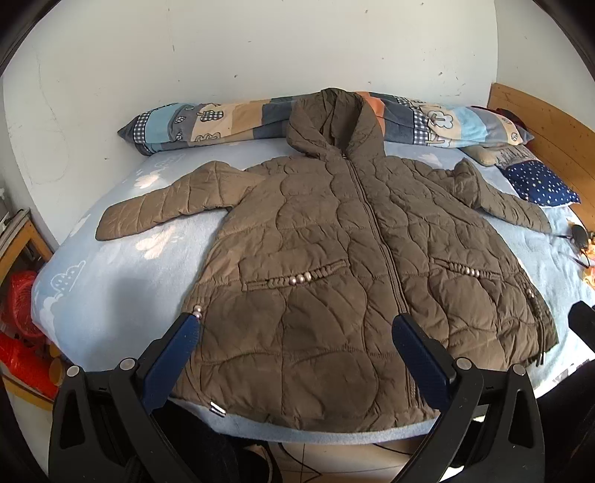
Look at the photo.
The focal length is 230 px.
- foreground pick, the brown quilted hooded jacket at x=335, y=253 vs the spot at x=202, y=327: The spot at x=202, y=327
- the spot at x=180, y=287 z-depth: 0.32 metres
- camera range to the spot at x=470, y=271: 0.26 metres
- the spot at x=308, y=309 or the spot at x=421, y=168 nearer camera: The spot at x=308, y=309
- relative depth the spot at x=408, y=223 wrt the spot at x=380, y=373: 0.15 metres
